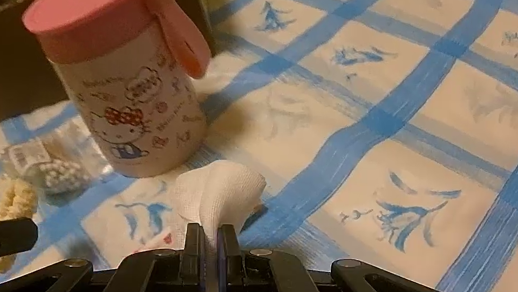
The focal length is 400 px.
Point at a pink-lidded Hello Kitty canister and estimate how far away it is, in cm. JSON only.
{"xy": [112, 30], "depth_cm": 22.1}
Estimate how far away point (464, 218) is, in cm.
19.9
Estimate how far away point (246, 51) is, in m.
0.37
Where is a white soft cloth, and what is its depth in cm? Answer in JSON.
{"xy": [217, 193], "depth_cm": 15.0}
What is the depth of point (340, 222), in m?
0.23
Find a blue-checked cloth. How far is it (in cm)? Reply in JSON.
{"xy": [436, 123], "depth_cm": 25.3}
